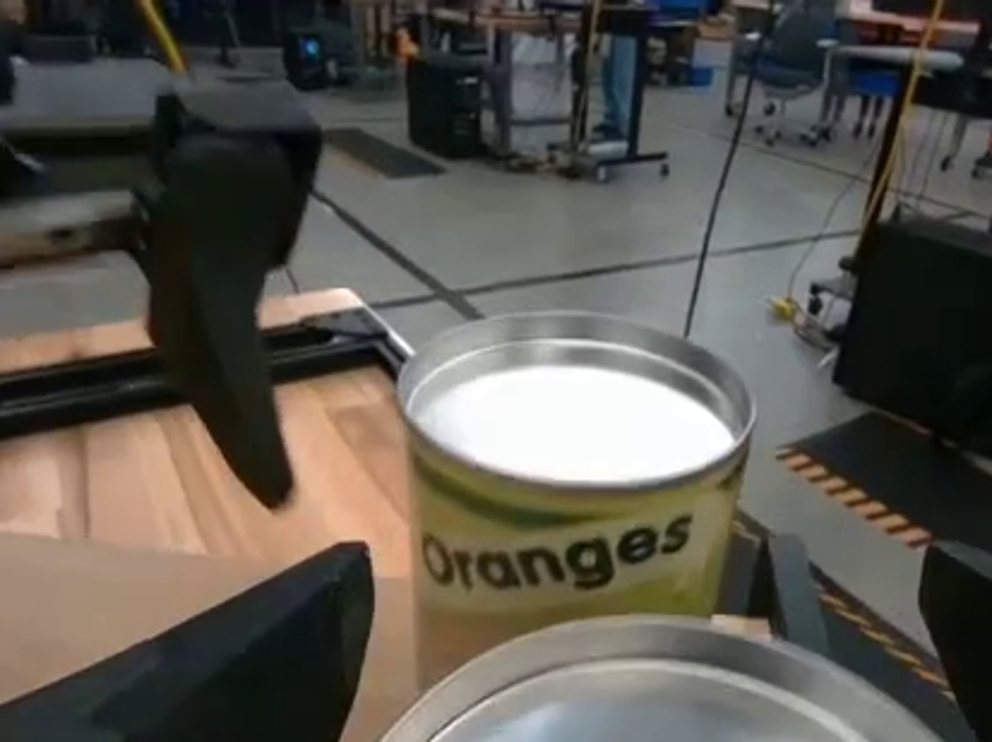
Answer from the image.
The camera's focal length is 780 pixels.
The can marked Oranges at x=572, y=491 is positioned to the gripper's left.
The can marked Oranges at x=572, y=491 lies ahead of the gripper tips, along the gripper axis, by 16 millimetres.
